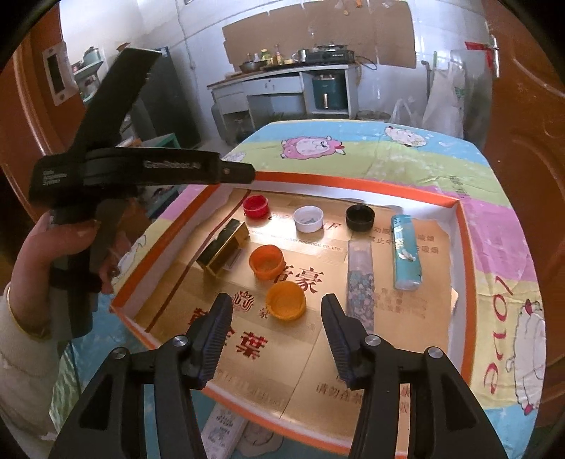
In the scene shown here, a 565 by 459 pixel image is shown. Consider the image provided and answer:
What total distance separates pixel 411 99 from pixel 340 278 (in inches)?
53.92

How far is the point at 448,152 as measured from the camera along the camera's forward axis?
0.953ft

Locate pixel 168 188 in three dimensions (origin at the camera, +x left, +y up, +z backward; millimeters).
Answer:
(905, 438, -1589)

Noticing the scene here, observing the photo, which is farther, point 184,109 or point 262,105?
point 184,109

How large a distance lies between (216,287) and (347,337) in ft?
0.48

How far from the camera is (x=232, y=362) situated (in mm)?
147

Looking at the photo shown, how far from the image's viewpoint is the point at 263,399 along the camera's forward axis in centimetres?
12.4

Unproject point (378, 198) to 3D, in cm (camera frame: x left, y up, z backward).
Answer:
(-10.7, 4.6, -21.4)

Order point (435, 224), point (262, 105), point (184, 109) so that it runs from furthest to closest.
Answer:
point (184, 109)
point (262, 105)
point (435, 224)

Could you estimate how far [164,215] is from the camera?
305 mm

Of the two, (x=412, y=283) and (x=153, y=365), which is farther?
(x=412, y=283)

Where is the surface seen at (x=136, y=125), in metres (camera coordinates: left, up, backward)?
(1.619, 1.326, -1.822)

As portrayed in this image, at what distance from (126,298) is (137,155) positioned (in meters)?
0.16

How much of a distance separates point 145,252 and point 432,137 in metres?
0.56

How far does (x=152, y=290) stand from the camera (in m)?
0.21

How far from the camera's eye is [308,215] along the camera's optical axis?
0.731 feet

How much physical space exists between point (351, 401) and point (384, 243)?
0.14 meters

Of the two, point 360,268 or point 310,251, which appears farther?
point 310,251

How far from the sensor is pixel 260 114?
5.567 ft

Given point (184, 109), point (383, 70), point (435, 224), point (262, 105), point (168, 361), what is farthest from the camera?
point (184, 109)

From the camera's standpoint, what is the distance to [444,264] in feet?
0.51

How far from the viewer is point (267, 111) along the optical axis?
1.74 meters

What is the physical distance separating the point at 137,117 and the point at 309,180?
8.336ft
